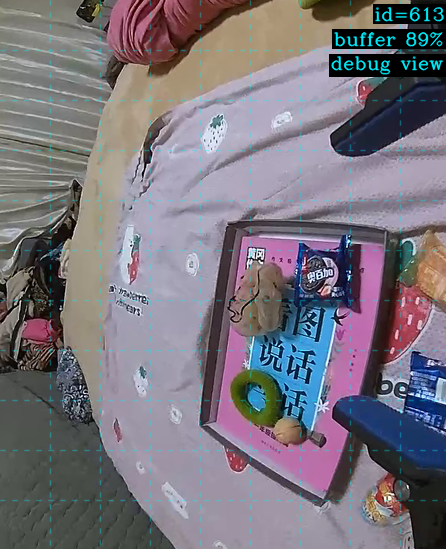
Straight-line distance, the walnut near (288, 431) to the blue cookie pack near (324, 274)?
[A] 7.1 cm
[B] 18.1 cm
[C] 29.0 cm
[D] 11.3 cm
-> B
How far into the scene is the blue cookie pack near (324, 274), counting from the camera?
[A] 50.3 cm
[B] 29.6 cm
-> B
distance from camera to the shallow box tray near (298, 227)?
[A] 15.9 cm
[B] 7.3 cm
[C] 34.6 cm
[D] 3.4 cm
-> C
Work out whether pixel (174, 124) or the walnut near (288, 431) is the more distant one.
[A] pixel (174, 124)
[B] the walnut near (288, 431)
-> A
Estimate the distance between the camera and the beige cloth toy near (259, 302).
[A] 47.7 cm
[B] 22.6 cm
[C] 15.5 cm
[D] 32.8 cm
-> D
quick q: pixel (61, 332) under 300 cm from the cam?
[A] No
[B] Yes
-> B
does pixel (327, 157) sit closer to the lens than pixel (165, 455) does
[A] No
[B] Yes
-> B
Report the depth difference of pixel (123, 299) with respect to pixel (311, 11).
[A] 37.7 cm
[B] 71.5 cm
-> A
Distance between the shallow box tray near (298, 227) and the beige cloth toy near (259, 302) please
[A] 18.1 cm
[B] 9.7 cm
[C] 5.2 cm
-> B
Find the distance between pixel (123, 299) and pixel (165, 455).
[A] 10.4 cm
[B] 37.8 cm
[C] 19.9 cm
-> B
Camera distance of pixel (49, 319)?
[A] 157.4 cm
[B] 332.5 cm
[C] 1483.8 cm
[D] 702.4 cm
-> A
